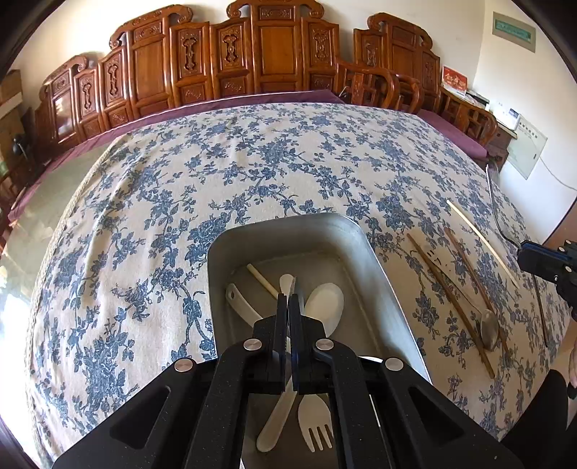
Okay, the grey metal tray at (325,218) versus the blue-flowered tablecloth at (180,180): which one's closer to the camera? the grey metal tray
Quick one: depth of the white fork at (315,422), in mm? roughly 123 mm
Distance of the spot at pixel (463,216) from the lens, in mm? roughly 270 mm
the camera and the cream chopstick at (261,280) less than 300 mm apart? yes
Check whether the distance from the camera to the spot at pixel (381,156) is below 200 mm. no
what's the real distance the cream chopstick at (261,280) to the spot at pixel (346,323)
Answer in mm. roughly 84 mm
